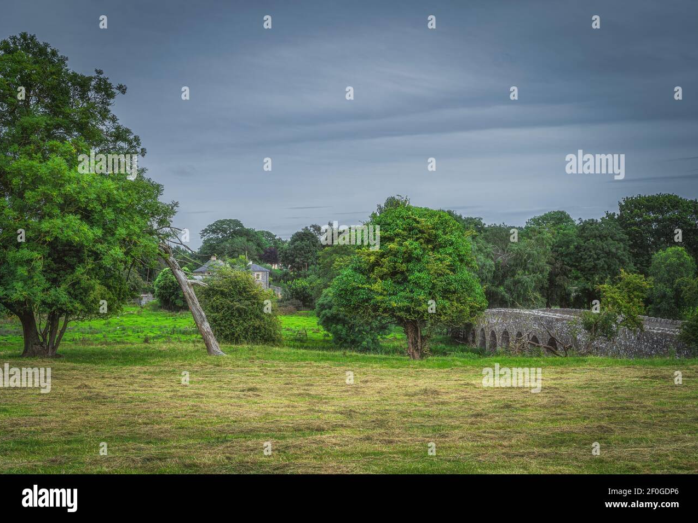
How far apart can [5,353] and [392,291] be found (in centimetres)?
1806

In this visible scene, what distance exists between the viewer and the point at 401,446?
10.8 metres

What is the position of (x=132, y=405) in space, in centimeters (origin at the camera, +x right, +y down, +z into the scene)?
(-536, 356, 1479)

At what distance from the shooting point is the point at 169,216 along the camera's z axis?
28285 mm

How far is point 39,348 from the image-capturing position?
1022 inches

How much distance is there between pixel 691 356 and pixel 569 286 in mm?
41815

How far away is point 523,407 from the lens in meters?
14.6

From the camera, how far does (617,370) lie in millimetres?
21493

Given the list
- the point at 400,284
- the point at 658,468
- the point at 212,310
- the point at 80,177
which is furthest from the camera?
the point at 212,310

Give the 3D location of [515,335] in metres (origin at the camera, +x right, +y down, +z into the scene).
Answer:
(11.96, 5.29, 42.94)

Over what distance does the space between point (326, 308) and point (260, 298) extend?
23.2 feet

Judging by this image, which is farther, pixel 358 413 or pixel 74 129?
pixel 74 129

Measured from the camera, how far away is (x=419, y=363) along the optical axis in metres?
25.7

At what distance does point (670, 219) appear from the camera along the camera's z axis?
70.0 m

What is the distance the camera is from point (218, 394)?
55.5ft

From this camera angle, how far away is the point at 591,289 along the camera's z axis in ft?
216

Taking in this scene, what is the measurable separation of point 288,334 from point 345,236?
15651mm

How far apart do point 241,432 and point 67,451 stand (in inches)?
125

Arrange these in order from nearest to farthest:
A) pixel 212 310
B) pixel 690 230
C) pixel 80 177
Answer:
pixel 80 177 < pixel 212 310 < pixel 690 230

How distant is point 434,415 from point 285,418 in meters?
3.41

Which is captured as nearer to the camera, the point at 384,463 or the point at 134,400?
the point at 384,463

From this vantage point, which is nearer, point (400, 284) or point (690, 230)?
point (400, 284)
